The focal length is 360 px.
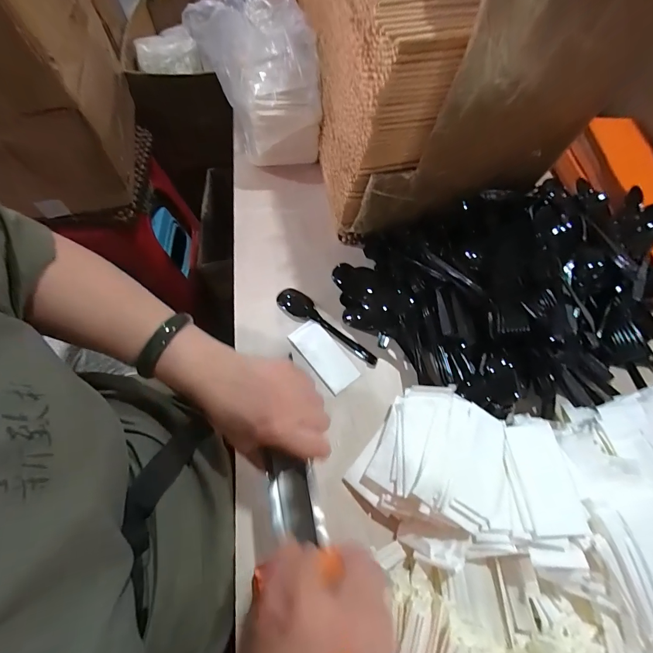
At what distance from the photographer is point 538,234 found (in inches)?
15.42

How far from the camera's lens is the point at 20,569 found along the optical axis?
0.166m

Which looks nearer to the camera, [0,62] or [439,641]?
[439,641]

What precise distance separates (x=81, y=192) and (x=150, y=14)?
0.648 metres

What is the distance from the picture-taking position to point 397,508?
13.93 inches

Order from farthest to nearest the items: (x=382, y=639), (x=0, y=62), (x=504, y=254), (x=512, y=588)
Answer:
(x=0, y=62) → (x=504, y=254) → (x=512, y=588) → (x=382, y=639)

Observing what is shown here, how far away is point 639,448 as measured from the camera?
0.340 m

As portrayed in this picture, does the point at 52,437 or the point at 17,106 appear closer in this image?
the point at 52,437

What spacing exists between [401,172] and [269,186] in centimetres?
23.8

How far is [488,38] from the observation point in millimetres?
268

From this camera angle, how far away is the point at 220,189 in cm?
94.9

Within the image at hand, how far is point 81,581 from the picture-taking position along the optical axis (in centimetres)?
18.9

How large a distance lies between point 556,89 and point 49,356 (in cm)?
46.4

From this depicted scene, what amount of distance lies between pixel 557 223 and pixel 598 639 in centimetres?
39.0

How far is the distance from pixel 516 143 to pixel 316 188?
0.902ft

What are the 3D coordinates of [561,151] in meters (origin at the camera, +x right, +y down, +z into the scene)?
(0.264, -0.197, 0.400)

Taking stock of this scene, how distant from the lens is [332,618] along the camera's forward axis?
22.4cm

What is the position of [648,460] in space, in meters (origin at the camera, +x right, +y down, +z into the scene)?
(0.304, 0.127, 0.337)

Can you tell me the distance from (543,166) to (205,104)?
750mm

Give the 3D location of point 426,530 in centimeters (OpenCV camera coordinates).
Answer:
(10.0, 20.3, 35.5)

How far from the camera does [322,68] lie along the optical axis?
46.5 cm

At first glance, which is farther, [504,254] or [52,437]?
[504,254]

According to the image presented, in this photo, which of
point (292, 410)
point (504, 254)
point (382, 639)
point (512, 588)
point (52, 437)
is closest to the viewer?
point (52, 437)
